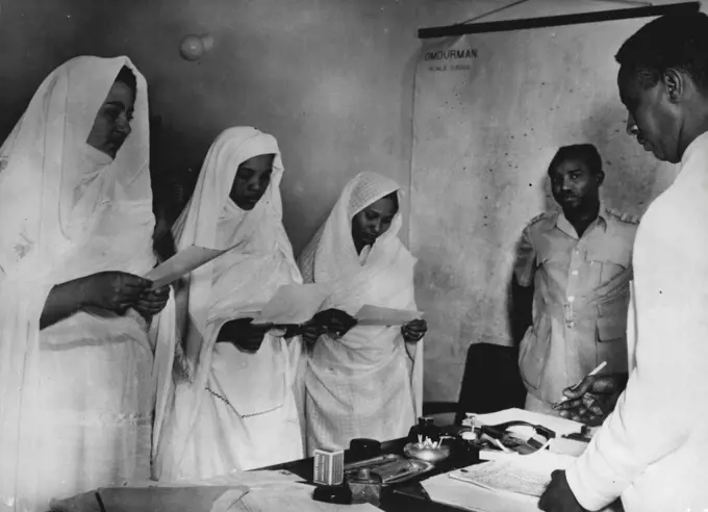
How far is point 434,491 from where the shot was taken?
1600mm

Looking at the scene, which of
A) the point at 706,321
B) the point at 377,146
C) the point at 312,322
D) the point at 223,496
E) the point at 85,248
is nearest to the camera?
the point at 706,321

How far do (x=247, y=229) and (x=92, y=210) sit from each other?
32.8 inches

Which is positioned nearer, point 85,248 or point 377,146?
point 85,248

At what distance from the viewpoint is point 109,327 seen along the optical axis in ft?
8.02

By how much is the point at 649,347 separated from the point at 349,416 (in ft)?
8.72

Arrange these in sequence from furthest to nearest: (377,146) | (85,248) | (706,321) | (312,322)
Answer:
(377,146), (312,322), (85,248), (706,321)

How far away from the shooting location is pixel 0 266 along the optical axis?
2162 mm

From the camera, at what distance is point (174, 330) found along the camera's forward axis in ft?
9.13

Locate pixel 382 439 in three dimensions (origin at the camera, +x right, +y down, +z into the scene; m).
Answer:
(0.15, 0.97, 3.76)

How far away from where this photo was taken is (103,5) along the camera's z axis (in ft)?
8.80

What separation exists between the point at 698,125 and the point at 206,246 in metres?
2.00

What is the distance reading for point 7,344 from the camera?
7.15 ft

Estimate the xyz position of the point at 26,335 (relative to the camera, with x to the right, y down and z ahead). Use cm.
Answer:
(-101, 25, 221)

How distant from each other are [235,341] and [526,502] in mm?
1774

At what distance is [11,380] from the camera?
219 cm

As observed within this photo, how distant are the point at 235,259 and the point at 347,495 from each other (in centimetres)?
175

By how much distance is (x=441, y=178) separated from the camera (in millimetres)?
4234

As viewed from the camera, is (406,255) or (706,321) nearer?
(706,321)

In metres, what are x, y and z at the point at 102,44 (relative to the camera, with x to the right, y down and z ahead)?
(-0.94, -0.79, 2.68)

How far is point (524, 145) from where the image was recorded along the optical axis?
3.96 meters

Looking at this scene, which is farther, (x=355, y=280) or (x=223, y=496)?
(x=355, y=280)

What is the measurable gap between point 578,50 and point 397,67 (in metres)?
1.05
